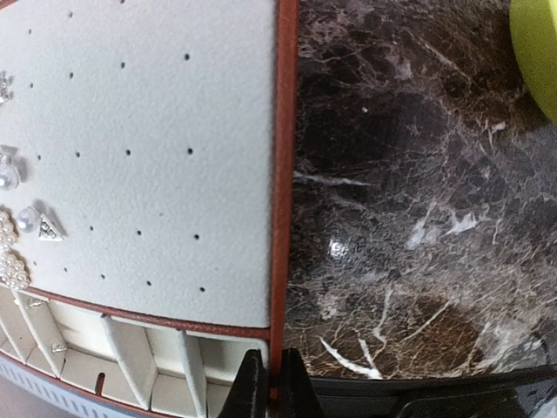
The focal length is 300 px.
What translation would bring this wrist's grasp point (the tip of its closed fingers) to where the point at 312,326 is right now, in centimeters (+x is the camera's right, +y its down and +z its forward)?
(2.2, 1.1, 5.7)

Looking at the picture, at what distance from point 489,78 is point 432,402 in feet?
0.726

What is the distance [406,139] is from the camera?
0.124 metres

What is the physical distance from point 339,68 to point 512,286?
0.168 metres

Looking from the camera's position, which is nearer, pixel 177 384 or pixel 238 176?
pixel 238 176

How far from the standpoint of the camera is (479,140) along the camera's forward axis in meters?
0.122

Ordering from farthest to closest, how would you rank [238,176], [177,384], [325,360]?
[325,360], [177,384], [238,176]

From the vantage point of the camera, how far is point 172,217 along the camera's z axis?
0.208ft

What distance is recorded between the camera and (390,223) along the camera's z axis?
0.441 feet

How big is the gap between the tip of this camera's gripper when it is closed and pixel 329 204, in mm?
72

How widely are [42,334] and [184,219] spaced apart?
0.319 ft

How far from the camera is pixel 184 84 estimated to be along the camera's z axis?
0.177 feet

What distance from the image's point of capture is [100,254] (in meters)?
0.068

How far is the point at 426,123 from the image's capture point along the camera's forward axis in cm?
12.1

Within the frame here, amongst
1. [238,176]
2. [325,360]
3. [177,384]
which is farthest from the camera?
[325,360]

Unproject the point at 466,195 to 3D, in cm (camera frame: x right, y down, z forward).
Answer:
(10.0, -0.7, 12.9)

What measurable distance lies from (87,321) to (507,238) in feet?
0.700

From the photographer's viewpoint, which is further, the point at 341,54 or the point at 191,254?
the point at 341,54

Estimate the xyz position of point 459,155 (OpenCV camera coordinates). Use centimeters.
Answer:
(9.3, -2.6, 12.4)

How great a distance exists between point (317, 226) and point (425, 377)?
139mm

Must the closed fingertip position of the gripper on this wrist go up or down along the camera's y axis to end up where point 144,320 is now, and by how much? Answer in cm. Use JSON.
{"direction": "up", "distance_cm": 2.2}

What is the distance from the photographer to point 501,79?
11.2 cm

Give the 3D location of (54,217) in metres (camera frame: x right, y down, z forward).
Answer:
(-0.059, 0.002, 0.067)

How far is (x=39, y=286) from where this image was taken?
7.6 centimetres

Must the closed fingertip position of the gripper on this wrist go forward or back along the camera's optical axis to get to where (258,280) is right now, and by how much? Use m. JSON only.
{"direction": "back", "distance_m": 0.025}

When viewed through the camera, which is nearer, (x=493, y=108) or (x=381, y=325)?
(x=493, y=108)

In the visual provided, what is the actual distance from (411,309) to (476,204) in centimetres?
6.7
